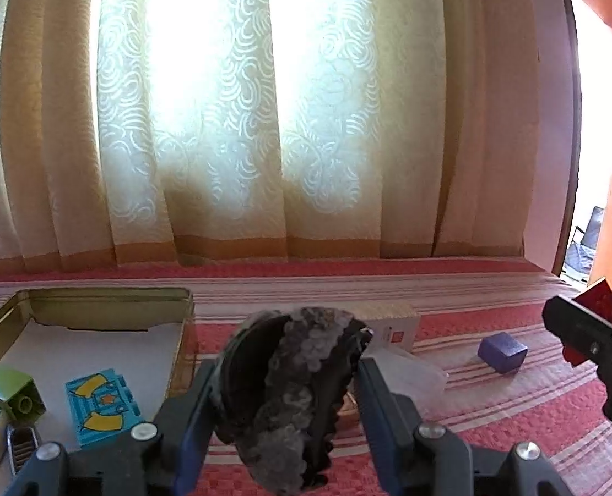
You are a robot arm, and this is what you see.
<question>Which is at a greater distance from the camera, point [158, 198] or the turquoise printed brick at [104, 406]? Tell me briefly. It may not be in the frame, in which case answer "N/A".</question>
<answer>Point [158, 198], it's more distant.</answer>
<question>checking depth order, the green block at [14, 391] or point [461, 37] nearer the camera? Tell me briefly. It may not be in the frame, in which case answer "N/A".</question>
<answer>The green block at [14, 391] is the nearer one.</answer>
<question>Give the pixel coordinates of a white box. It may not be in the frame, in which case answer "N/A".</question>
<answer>[394, 326]</answer>
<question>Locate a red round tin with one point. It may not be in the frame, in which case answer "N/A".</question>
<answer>N/A</answer>
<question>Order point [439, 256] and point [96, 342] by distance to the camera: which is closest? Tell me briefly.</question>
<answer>Point [96, 342] is nearer.</answer>
